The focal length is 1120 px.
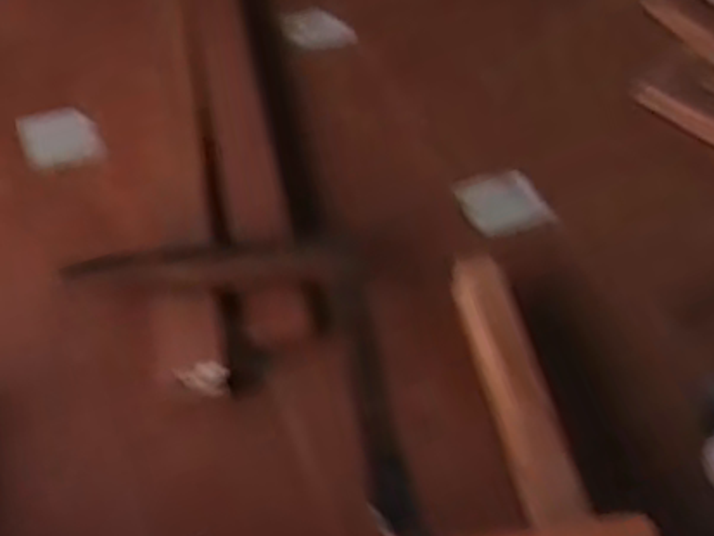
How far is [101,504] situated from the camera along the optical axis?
87.7 cm

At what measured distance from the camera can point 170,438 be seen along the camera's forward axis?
885mm

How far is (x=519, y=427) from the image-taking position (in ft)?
2.858

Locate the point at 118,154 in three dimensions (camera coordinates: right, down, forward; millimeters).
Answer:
(-232, -109, 1073)

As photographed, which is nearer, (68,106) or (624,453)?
(624,453)

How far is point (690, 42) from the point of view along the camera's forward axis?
1190mm

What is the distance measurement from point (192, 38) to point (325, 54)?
0.466ft

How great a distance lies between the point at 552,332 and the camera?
3.230 feet

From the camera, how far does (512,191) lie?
1062 mm

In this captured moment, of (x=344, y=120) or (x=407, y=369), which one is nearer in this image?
(x=407, y=369)

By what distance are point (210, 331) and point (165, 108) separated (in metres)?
0.276

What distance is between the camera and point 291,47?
120.0 centimetres

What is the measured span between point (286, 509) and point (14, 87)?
0.557 metres

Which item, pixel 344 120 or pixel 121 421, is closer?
pixel 121 421

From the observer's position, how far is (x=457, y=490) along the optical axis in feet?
2.991

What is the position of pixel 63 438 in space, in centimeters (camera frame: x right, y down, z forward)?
(-23.4, 13.6, 89.0)

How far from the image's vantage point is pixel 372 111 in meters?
1.137

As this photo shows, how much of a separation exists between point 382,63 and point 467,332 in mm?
329

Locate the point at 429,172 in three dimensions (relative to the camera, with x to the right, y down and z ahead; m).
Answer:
(0.069, -0.092, 1.084)

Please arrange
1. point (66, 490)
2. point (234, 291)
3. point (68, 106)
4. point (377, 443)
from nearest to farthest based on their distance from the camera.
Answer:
point (377, 443), point (66, 490), point (234, 291), point (68, 106)

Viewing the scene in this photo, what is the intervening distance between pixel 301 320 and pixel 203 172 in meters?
0.196

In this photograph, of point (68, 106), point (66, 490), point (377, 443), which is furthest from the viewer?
point (68, 106)

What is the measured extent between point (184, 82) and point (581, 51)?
44.8 cm
